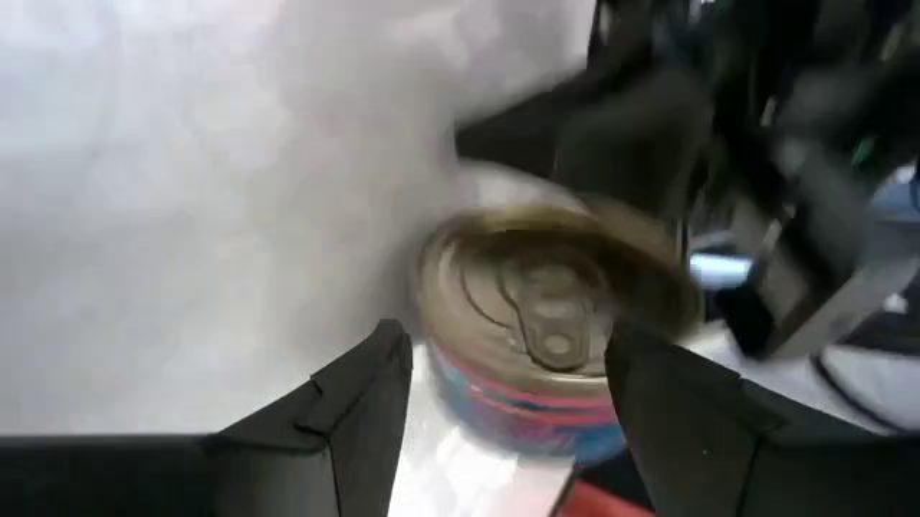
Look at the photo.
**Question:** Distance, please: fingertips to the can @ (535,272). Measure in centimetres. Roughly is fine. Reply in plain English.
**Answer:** The can @ (535,272) sits 5 centimetres from the gripper's fingertips.

